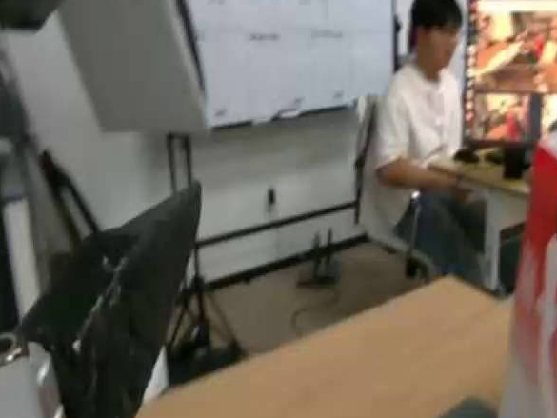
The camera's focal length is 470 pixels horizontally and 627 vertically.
Input: From the camera, how far is the spot at 335,84? Use a full sentence.
Output: The spot at 335,84 lies at roughly 3.07 meters from the camera.
Input: How far does the spot at 350,205 sit from the spot at 335,84? Use a full sentence.
Output: In the real scene, the spot at 335,84 and the spot at 350,205 are separated by 0.71 meters, point to point.
Input: How far from the camera would you say the spot at 389,184 is? Use a full sentence.
Output: By my estimate, the spot at 389,184 is 2.00 meters from the camera.
